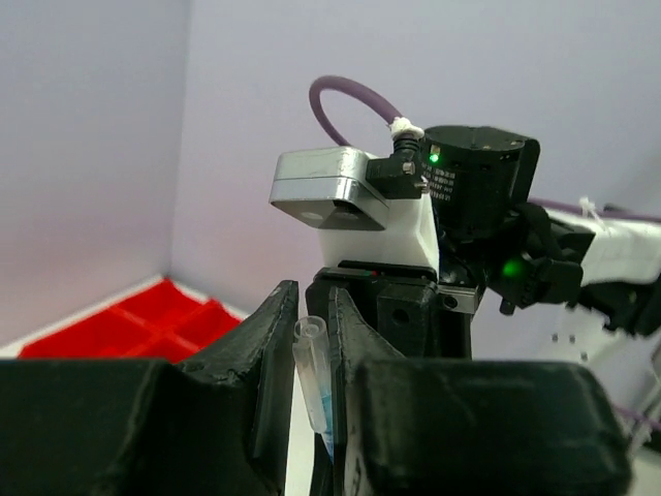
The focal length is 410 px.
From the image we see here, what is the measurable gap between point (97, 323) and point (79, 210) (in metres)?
0.203

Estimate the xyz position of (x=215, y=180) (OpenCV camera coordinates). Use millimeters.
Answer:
(-251, -156, 884)

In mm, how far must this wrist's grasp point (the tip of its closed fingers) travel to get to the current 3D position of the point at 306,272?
716

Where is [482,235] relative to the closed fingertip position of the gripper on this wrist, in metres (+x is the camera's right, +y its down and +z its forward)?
(0.090, -0.026, 0.075)

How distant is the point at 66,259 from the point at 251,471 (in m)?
0.791

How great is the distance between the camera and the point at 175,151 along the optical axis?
34.11 inches

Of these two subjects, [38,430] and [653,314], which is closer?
[38,430]

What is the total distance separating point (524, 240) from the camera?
0.255 meters

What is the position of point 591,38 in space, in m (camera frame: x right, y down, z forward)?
(0.375, -0.306, 0.577)

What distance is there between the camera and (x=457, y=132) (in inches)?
8.82

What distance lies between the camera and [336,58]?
71.8 centimetres

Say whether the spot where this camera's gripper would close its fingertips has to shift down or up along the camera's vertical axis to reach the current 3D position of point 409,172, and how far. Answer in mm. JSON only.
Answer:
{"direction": "up", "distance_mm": 47}

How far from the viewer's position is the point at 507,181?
212mm

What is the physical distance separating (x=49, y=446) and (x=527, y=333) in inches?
31.94

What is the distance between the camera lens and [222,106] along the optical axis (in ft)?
2.714

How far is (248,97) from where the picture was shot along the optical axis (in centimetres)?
80.1

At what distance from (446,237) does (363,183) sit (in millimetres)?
81

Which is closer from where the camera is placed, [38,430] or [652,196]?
[38,430]

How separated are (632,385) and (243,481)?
83.3cm

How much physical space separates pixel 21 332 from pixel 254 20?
2.260 ft

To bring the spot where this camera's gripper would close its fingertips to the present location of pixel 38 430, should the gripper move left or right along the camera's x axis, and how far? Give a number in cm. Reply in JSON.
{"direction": "left", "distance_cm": 1.6}

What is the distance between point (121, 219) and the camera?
2.626 feet

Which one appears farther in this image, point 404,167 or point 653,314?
point 653,314

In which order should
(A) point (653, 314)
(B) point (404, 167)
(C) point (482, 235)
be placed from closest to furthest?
(B) point (404, 167), (C) point (482, 235), (A) point (653, 314)

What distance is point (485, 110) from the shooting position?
0.652 m

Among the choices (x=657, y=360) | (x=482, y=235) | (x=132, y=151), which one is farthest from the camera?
(x=132, y=151)

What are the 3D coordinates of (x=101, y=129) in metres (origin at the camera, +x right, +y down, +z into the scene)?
(-0.391, -0.208, 0.686)
